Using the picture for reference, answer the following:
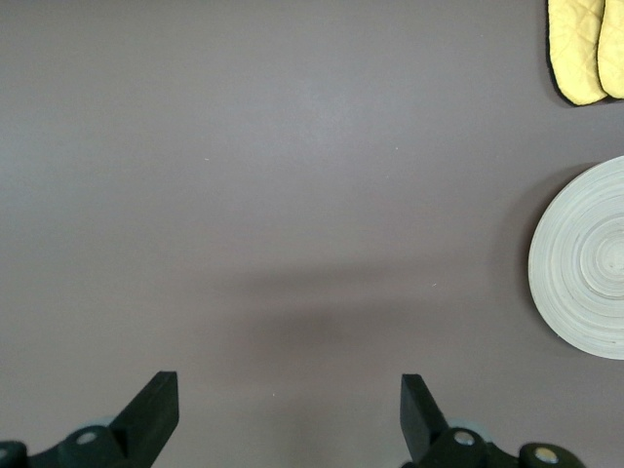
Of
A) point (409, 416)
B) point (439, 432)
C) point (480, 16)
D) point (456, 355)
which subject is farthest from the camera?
point (456, 355)

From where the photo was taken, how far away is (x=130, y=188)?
1.877ft

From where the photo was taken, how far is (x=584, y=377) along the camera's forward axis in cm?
59.1

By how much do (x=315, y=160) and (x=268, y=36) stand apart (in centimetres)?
18.5

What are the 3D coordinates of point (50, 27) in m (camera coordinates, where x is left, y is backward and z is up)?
(0.382, -0.541, 0.304)

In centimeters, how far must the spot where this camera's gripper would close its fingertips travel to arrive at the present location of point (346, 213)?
41.5

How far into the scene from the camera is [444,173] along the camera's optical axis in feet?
1.808

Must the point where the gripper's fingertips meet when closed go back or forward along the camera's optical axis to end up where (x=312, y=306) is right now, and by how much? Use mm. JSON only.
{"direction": "forward", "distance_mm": 422}

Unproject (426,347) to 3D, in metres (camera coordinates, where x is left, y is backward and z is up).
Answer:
(-0.175, -0.591, -0.171)

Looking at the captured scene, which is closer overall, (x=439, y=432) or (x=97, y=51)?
(x=439, y=432)

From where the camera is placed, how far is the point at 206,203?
571mm

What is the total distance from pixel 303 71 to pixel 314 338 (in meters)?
0.400

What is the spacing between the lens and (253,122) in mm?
550

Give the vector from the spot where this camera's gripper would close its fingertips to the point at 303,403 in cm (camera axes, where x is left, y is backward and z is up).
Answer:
(0.8, -44.9, -20.6)

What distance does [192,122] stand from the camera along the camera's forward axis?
0.554 meters

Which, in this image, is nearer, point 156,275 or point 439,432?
point 439,432

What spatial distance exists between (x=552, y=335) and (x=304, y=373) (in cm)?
39.2

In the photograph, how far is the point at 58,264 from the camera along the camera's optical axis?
595 millimetres

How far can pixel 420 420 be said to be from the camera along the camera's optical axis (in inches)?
4.74

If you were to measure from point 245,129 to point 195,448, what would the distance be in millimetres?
530

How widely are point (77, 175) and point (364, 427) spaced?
1.975ft

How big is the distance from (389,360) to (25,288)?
1.949 ft

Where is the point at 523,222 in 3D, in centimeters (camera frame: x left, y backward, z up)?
(-31.0, -55.9, 2.3)

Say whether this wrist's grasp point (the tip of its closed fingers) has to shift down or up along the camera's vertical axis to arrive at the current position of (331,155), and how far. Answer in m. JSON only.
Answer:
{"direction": "up", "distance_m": 0.183}

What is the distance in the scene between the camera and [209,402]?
620mm

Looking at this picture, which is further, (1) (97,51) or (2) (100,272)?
(2) (100,272)

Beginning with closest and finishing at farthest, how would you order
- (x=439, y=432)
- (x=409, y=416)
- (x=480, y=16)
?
1. (x=439, y=432)
2. (x=409, y=416)
3. (x=480, y=16)
